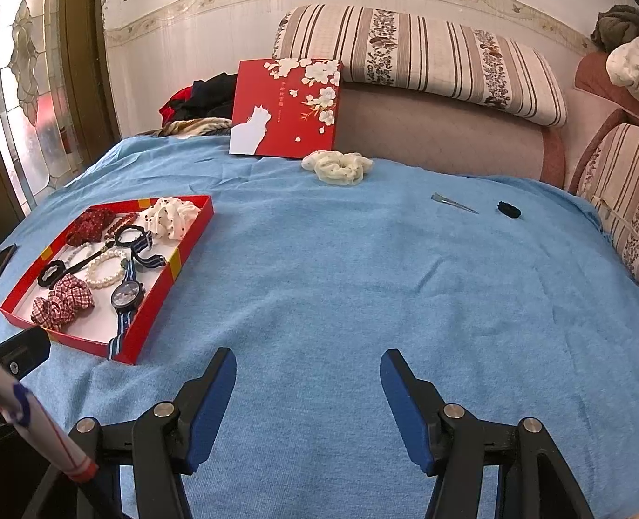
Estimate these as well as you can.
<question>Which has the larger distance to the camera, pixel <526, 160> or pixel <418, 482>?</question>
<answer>pixel <526, 160></answer>
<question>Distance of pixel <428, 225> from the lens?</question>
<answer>~396 mm</answer>
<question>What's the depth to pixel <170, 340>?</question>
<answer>~235 mm</answer>
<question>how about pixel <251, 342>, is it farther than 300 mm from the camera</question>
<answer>no</answer>
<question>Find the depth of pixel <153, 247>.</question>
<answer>~337 mm</answer>
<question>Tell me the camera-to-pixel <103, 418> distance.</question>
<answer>~162 mm</answer>
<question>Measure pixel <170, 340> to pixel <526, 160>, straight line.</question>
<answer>~809 mm</answer>
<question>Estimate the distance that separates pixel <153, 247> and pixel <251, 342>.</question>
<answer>~209 mm</answer>
